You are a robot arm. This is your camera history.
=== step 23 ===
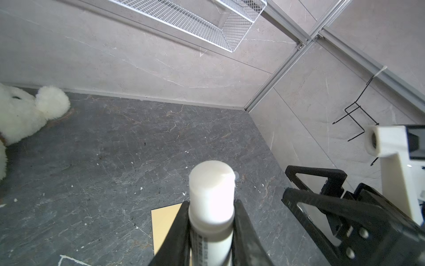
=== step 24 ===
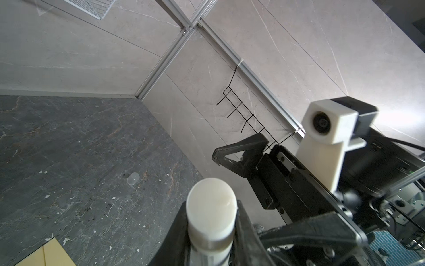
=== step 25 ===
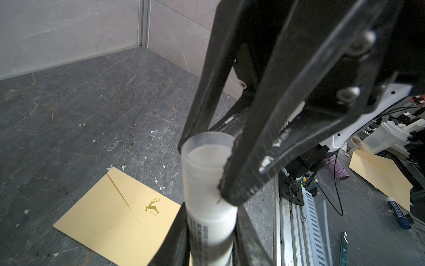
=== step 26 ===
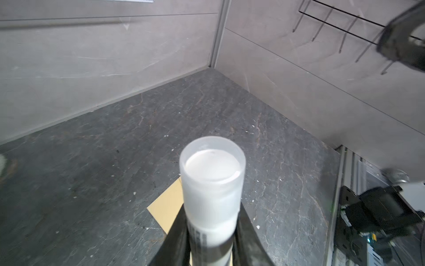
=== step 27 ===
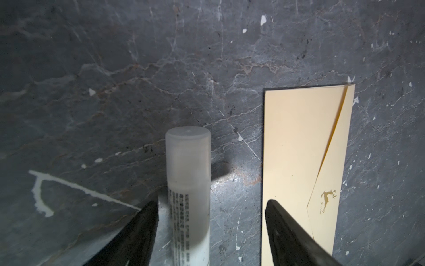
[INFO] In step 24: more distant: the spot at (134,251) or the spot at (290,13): The spot at (290,13)
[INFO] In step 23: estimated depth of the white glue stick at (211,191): 6.6cm
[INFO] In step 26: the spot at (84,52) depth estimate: 39.4cm
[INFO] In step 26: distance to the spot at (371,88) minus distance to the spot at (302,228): 12.7cm
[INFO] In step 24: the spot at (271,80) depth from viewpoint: 65.7cm
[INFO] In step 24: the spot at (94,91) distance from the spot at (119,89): 11.0cm
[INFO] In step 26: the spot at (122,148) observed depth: 40.7cm
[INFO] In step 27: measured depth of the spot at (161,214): 10.1cm
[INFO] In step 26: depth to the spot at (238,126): 56.5cm
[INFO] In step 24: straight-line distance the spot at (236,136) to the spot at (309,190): 58.7cm
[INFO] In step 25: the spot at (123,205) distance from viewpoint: 26.6cm
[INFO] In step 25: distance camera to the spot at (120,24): 59.8cm
